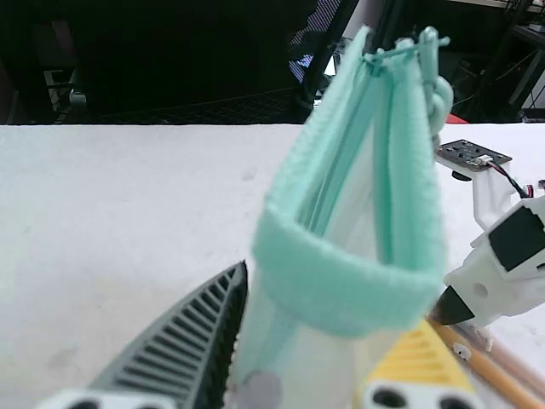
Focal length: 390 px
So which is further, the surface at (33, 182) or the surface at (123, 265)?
The surface at (33, 182).
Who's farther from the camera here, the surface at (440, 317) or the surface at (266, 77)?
The surface at (266, 77).
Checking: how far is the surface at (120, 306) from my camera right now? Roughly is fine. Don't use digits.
Twenty-seven centimetres.
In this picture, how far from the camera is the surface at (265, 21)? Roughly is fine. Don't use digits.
Sixty-four centimetres.
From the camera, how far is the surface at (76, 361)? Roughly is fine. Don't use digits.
Twenty-four centimetres.
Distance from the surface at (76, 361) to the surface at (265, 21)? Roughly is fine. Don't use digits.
Fifty-seven centimetres.
